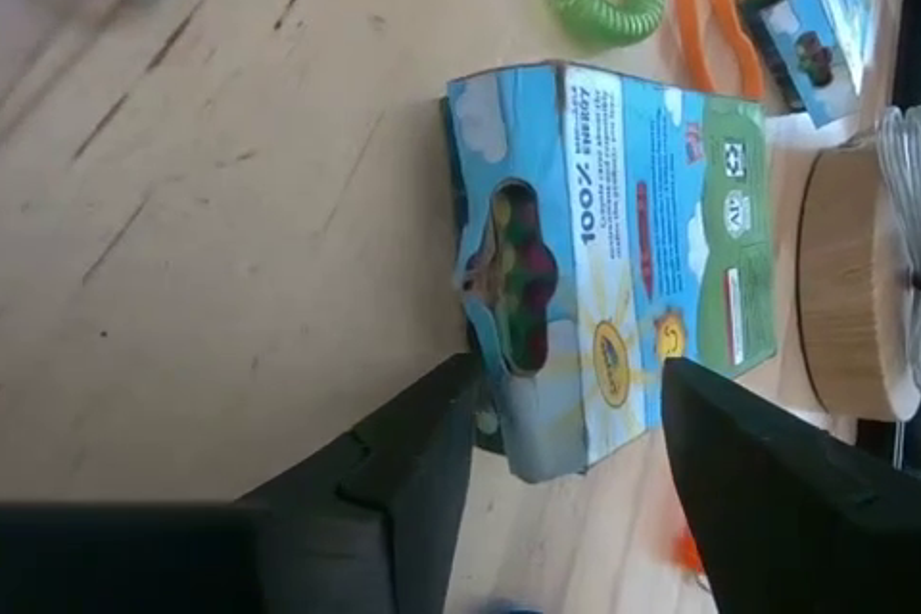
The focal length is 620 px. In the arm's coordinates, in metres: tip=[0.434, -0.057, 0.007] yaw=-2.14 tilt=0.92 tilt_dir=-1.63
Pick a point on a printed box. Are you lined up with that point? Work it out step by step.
Printed box: pixel (607, 259)
Where the gripper would land if lowered straight down: (583, 376)
Error right in the image ≈ 0.005 m
Error up in the image ≈ 0.020 m
Image right, in the arm's axes = (cos(yaw), sin(yaw)) = (cos(-2.14), sin(-2.14)) = (-0.539, -0.842)
Image up, in the arm's axes = (-sin(yaw), cos(yaw)) = (0.842, -0.539)
Move = error right × image right + error up × image up = 0.005 × (-0.539, -0.842) + 0.020 × (0.842, -0.539) = (0.014, -0.015) m
Goal = tip + move = (0.434, -0.057) + (0.014, -0.015) = (0.448, -0.072) m
Length of the move = √(0.014² + (-0.015)²) = 0.021 m
Lined up (within 0.02 m)? 0.021 ≥ 0.02, so no
